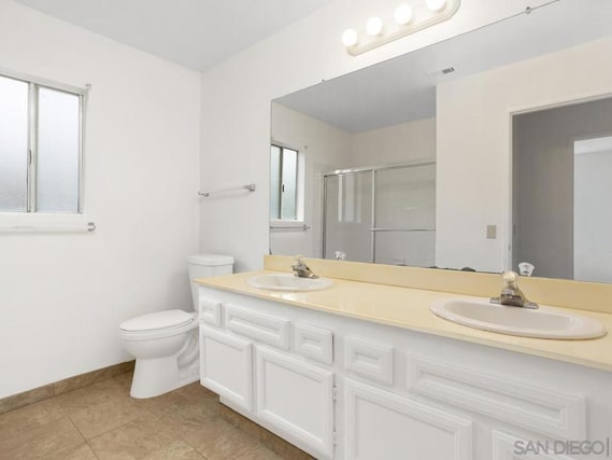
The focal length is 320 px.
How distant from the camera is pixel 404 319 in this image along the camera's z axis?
3.36 ft

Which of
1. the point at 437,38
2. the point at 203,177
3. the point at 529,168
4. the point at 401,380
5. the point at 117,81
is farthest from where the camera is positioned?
the point at 203,177

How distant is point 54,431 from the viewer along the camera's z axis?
168 centimetres

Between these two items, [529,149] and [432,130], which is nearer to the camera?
[529,149]

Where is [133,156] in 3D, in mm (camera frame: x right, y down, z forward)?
(-1275, -542, 2364)

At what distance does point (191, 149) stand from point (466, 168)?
218cm

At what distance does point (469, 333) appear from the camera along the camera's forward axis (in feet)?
2.92

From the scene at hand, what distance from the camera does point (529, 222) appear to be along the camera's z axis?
1.27 m

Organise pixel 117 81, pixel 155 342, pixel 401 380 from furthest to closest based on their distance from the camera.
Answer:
pixel 117 81 > pixel 155 342 > pixel 401 380

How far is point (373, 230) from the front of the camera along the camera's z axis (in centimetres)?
172

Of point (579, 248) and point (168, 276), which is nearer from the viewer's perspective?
point (579, 248)

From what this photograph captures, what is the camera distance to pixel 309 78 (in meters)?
1.99

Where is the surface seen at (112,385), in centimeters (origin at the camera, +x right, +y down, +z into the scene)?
(-132, 106, 217)

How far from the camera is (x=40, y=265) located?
77.5 inches

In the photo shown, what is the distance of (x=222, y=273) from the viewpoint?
2335 mm

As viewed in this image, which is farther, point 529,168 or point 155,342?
point 155,342

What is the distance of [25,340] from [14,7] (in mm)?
1954

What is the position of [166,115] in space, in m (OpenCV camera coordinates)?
(-1.12, -0.91, 2.55)

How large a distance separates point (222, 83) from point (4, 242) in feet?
5.87

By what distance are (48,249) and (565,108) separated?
276 cm

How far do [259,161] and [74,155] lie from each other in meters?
1.26

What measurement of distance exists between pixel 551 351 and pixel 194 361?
212cm

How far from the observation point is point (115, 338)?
7.53 ft
